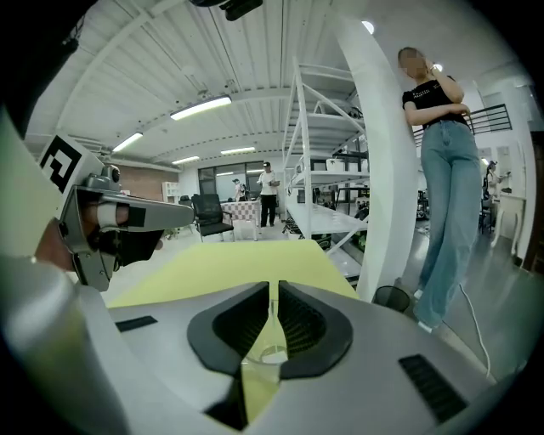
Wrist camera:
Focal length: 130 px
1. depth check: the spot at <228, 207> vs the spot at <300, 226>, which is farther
The spot at <228, 207> is more distant.
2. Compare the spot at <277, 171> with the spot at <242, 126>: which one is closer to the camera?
That's the spot at <242, 126>.
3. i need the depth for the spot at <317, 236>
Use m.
1.55 meters from the camera.
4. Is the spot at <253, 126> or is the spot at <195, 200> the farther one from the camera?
That would be the spot at <253, 126>.
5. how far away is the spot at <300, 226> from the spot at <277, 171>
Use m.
About 4.29 meters, straight-line.
